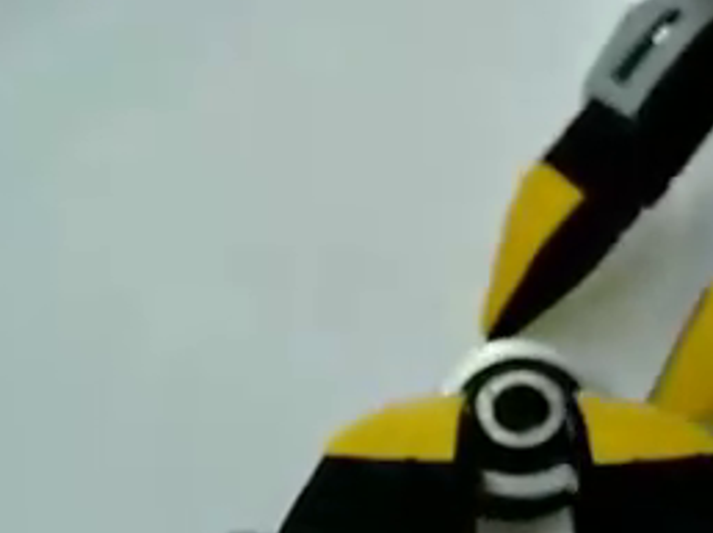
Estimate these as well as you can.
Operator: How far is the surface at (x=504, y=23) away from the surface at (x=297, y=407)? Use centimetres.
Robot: About 21.9 centimetres.
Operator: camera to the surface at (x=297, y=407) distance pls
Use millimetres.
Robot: About 164 millimetres.
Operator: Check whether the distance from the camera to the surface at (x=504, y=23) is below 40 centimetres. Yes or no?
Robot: Yes.
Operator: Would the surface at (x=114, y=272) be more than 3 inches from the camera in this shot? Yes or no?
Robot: Yes.
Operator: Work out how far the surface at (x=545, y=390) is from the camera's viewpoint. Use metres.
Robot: About 0.130 metres.
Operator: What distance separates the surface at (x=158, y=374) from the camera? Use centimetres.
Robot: About 18.0 centimetres.
